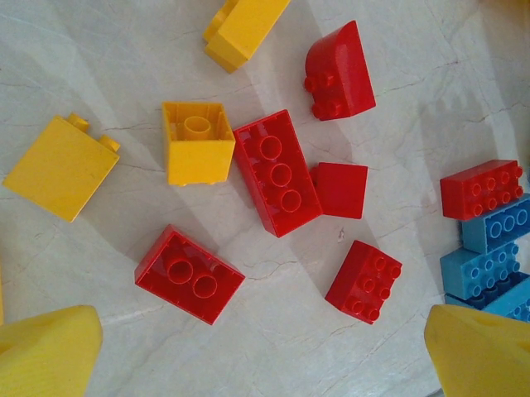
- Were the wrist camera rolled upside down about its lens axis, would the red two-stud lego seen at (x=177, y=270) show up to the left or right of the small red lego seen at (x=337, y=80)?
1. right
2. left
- 1
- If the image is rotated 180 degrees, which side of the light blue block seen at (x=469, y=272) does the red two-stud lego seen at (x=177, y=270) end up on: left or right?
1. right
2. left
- 1
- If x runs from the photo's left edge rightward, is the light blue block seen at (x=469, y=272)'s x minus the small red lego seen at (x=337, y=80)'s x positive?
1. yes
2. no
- 1
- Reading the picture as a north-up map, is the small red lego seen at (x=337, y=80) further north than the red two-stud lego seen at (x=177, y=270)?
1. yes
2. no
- 1
